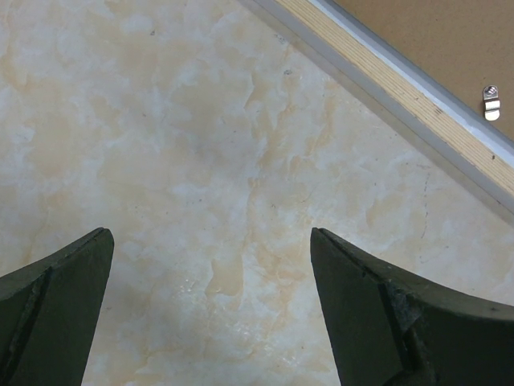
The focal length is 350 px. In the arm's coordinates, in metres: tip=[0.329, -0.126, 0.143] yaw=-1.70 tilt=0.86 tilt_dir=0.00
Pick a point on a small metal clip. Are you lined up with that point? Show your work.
Small metal clip: pixel (491, 103)
Spot straight below the gripper: (233, 214)
Gap right in the picture ≈ 0.185 m
Gap up in the picture ≈ 0.083 m
Picture right, in the arm's axes = (cos(yaw), sin(yaw)) = (cos(-1.70), sin(-1.70)) = (-0.129, -0.992)
Picture up, in the arm's axes = (-sin(yaw), cos(yaw)) = (0.992, -0.129)
Move = gap right × picture right + gap up × picture up = 0.185 × (-0.129, -0.992) + 0.083 × (0.992, -0.129) = (0.058, -0.194) m
Goal = tip + move = (0.329, -0.126) + (0.058, -0.194) = (0.387, -0.320) m
Distance to move = √(0.058² + (-0.194)²) = 0.202 m
Lined up (within 0.02 m)? 0.202 ≥ 0.02, so no
